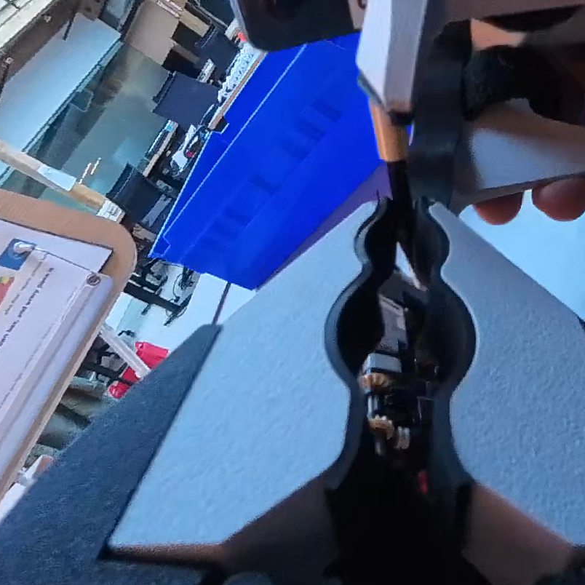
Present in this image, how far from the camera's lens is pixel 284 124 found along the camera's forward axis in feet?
1.467

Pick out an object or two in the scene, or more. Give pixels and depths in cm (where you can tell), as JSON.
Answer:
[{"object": "tan bush", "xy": [387, 136]}, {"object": "blue bin", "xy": [271, 164], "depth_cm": 48.0}, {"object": "thin black axle", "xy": [402, 202], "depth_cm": 13.3}]

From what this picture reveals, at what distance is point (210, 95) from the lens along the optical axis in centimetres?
411.8

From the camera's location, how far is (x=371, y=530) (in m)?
0.185

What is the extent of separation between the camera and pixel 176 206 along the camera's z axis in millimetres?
628

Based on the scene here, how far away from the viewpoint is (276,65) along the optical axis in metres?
0.632

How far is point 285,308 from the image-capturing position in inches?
4.00

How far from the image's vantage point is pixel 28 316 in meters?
0.583
